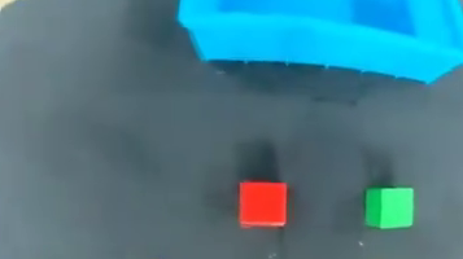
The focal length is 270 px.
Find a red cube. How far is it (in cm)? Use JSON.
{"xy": [263, 200], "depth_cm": 18.6}
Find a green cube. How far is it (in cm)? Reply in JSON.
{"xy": [389, 206], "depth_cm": 18.9}
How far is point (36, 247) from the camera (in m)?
0.199
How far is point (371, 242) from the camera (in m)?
0.215
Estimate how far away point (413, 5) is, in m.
0.224
